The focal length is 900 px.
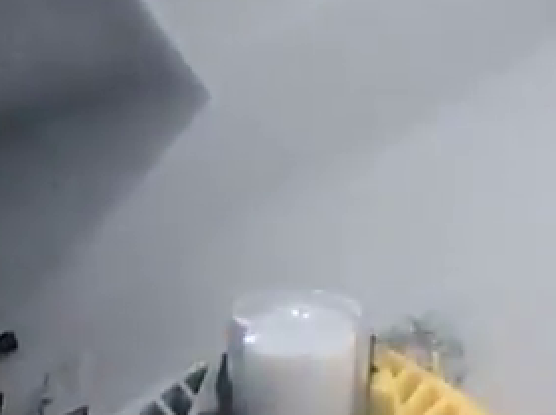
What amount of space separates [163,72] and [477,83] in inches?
21.48

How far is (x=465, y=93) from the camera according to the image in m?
1.114

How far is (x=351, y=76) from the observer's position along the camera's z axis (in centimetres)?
118.5

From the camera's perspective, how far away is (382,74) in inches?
46.04

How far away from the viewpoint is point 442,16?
1182 millimetres

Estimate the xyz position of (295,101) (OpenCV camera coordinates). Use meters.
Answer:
(0.024, -0.141, 1.203)

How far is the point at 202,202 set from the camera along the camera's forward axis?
1.203m

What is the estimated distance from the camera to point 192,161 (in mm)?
1222

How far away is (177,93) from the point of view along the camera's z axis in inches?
28.10

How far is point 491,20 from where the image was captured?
1162 mm

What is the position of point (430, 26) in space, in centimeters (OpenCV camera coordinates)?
(20.0, -23.8, 118.0)

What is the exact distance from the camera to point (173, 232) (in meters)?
1.204

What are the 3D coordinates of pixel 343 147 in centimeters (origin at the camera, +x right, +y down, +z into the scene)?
(8.4, -7.8, 115.5)

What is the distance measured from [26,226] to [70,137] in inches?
3.47
